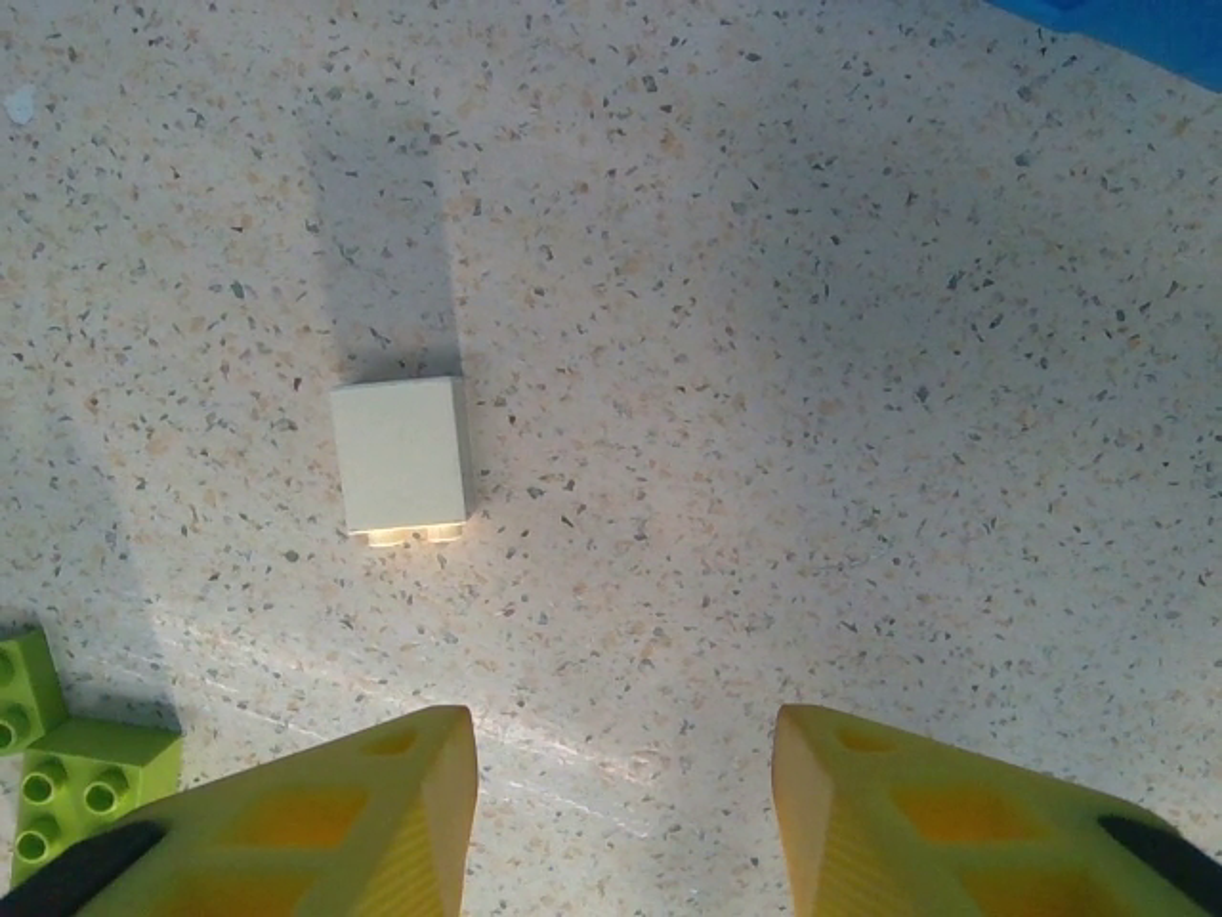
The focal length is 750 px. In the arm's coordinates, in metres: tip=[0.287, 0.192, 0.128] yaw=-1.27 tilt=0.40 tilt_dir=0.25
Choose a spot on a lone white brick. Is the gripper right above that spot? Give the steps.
Lone white brick: pixel (401, 459)
Going straight down, the gripper lands at: (613, 563)
Gap right in the image: about -0.054 m
Gap up in the image: about 0.030 m
Image right, in the arm's axes = (cos(yaw), sin(yaw)) = (cos(-1.27), sin(-1.27)) = (0.296, -0.955)
Image up, in the arm's axes = (-sin(yaw), cos(yaw)) = (0.955, 0.296)
Move = gap right * image right + gap up * image up = -0.054 * (0.296, -0.955) + 0.030 * (0.955, 0.296) = (0.013, 0.060) m
Goal = tip + move = (0.287, 0.192) + (0.013, 0.060) = (0.300, 0.252) m
Distance to move = sqrt(0.013^2 + 0.060^2) = 0.061 m
Lined up (within 0.02 m)? 0.061 >= 0.02, so no
